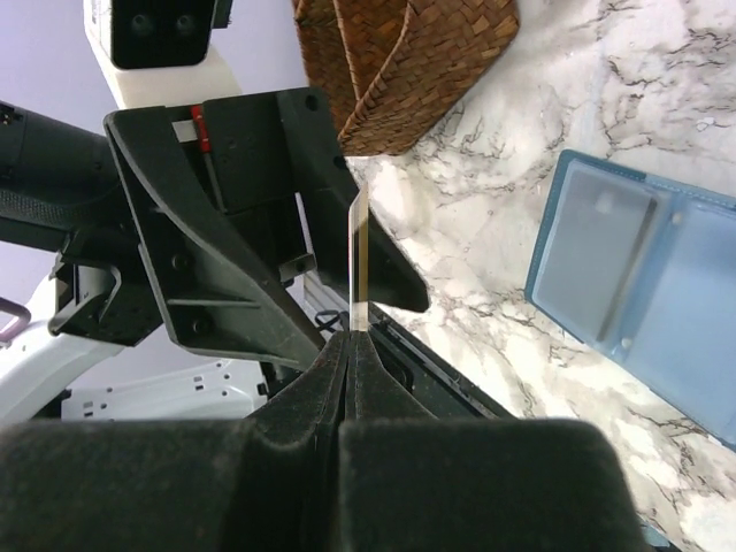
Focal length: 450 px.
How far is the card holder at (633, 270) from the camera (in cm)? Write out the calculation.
Physical span ≈ 9.9 cm
Edges: (627, 370), (681, 184)
Span in pixels = √((681 − 627)² + (370 − 184)²) = 194 px
Distance from the camera = focal length × physical span / span in pixels = 450 × 9.9 / 194 = 23.0 cm
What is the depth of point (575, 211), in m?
0.255
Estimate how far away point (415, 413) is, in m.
0.079
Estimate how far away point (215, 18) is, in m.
0.189
